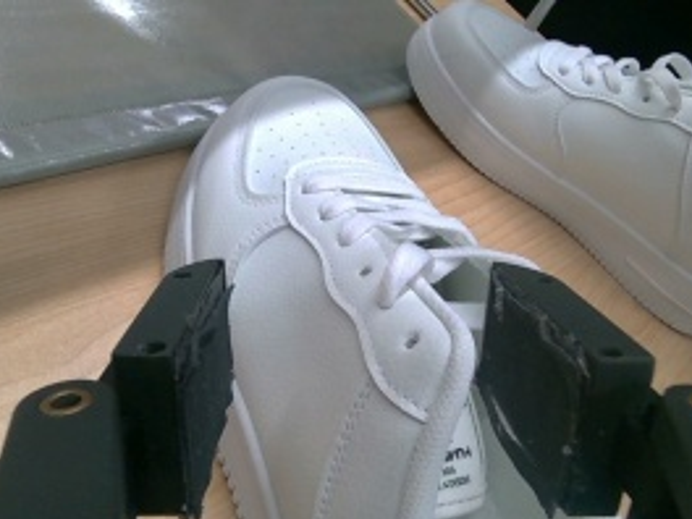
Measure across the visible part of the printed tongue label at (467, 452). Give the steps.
Physical size: about 3.3 cm
Endpoints: (457, 515), (474, 415)
Apparent size = sqrt((474 - 457)^2 + (515 - 415)^2) = 101 px
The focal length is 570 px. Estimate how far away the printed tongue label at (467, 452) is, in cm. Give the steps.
Depth = focal length * physical size / apparent size = 570 * 3.3 / 101 = 18.6 cm
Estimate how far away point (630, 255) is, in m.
0.35
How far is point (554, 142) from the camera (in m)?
0.34
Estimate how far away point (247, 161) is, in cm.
21.0
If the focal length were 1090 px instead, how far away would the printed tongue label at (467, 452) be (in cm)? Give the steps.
Depth = focal length * physical size / apparent size = 1090 * 3.3 / 101 = 35.6 cm
